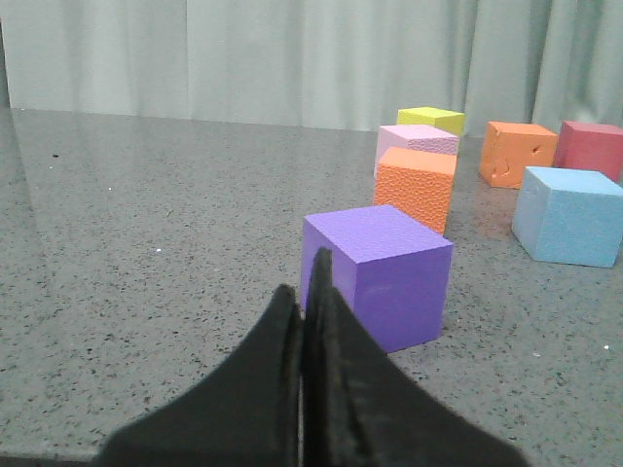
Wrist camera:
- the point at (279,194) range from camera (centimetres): 48
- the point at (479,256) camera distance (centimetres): 37
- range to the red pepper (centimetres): not in view
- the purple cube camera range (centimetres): 23
